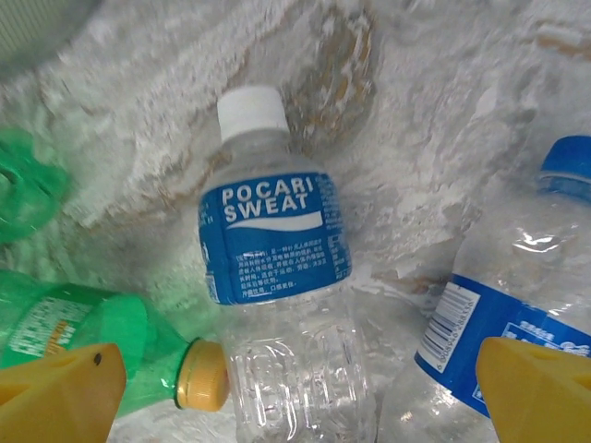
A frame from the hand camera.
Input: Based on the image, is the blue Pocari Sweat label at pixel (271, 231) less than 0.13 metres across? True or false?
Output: True
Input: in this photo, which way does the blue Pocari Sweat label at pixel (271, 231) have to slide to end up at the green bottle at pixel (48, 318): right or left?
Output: left
